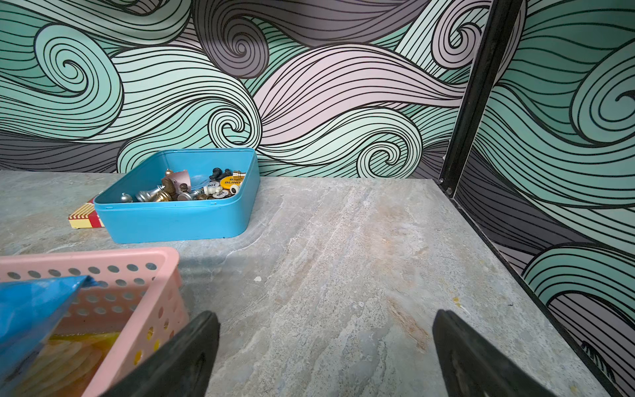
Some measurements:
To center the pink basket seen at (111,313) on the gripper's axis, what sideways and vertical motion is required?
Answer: Shift 19.6 cm to the left and 9.3 cm down.
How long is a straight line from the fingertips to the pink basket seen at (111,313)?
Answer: I estimate 22.9 cm.
